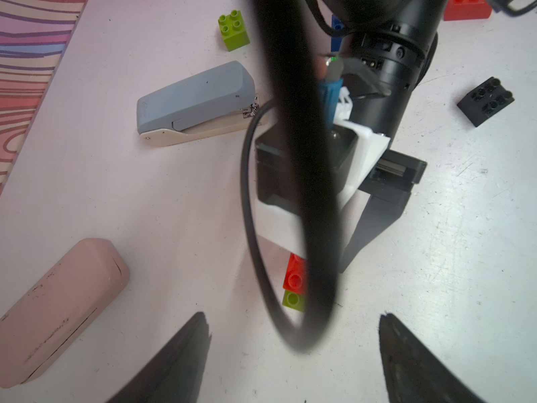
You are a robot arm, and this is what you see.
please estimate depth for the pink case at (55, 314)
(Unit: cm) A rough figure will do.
approximately 24 centimetres
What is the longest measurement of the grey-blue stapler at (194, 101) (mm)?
approximately 138 millimetres
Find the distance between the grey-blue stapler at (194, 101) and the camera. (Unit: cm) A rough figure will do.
approximately 23 centimetres
